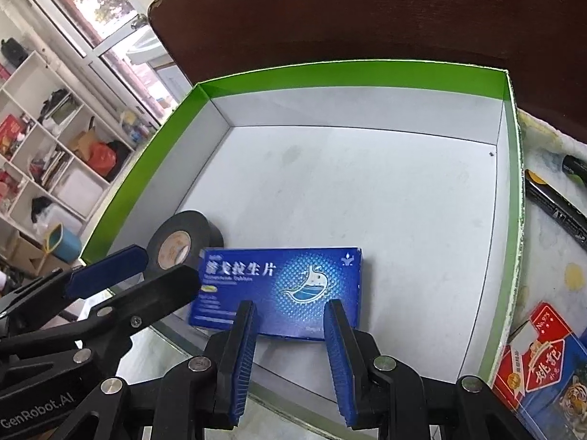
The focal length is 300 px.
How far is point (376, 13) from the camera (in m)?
0.150
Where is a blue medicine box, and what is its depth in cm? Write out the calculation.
Pixel: (289, 283)
Edges: (275, 248), (275, 336)
Size in the image = 336 − 248 = 88 px
True size ≈ 5.2 cm
Depth = focal length × true size / size in the image = 300 × 5.2 / 88 = 17.7 cm
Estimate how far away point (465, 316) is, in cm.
13.7
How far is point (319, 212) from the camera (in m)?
0.211
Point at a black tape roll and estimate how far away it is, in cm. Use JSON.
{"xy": [180, 240], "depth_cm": 22.9}
